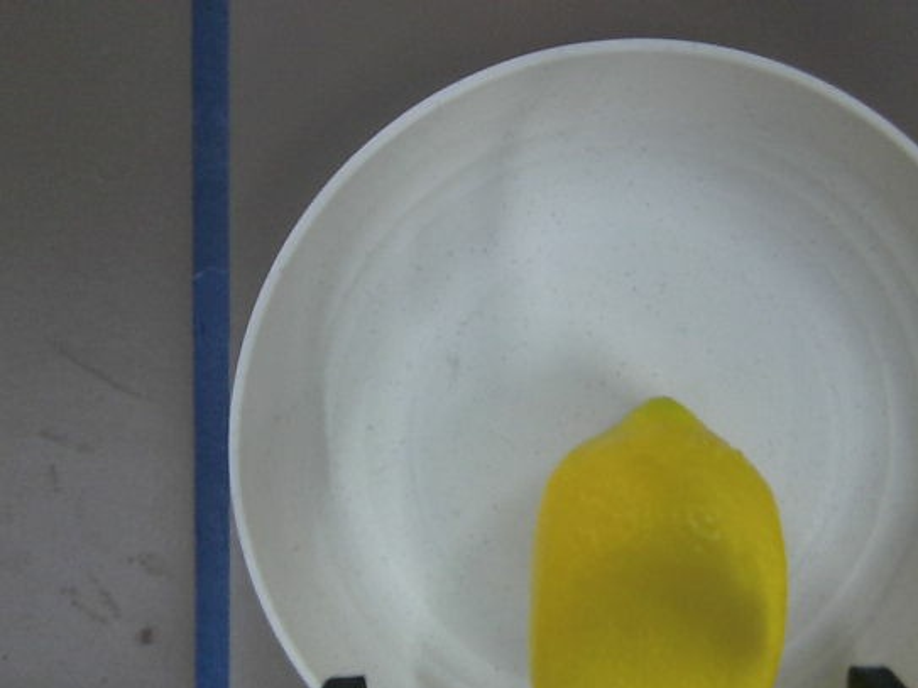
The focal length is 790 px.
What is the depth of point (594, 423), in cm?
21.0
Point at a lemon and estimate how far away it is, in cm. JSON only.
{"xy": [658, 597], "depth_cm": 16.2}
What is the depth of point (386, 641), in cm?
21.0
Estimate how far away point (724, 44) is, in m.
0.20
